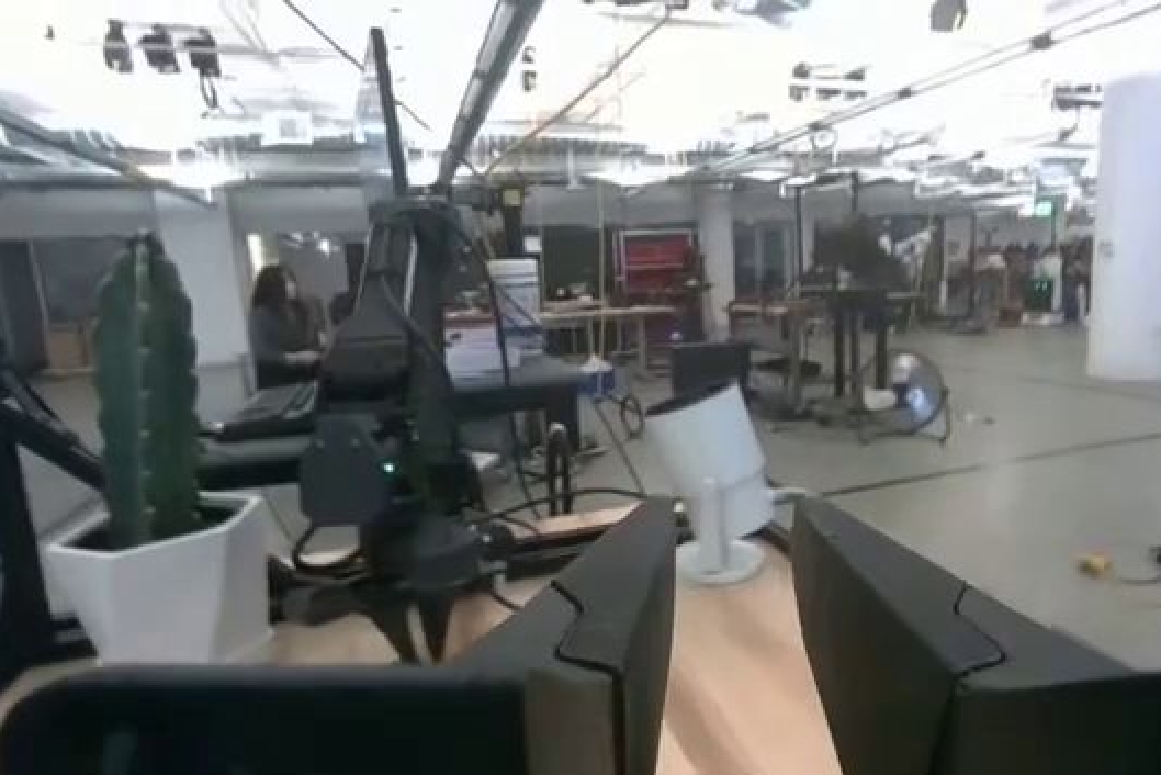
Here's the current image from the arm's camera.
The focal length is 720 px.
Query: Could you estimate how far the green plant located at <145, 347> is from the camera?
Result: It's 53.5 cm away.
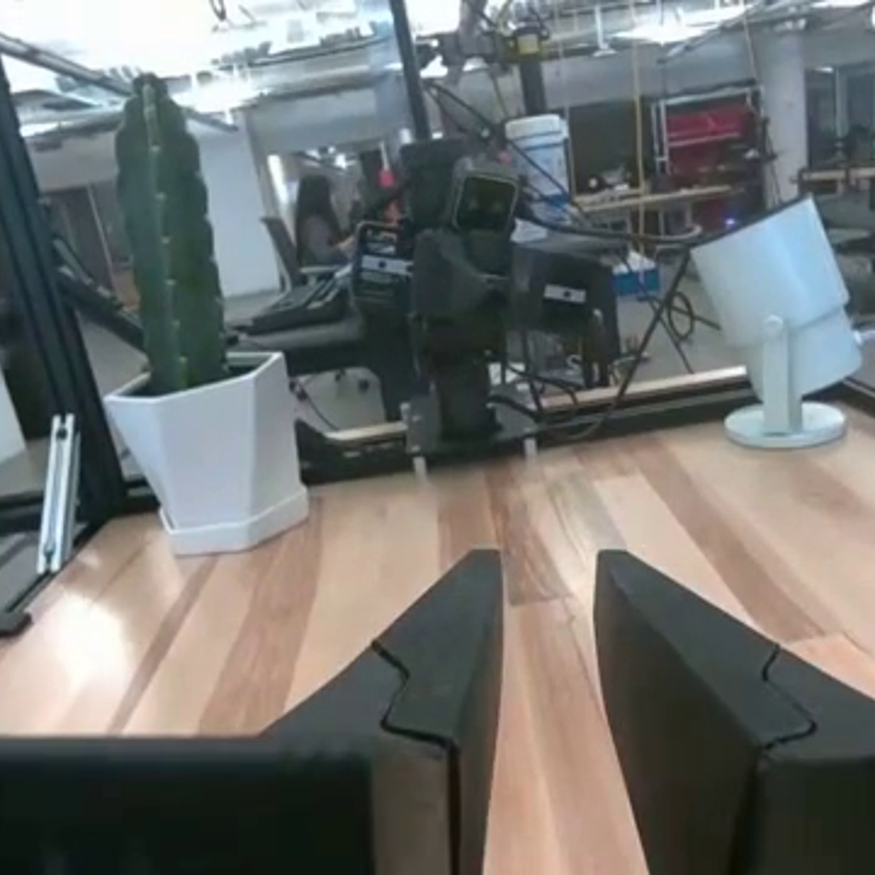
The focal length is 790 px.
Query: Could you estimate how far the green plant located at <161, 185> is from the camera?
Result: It's 58.3 cm away.
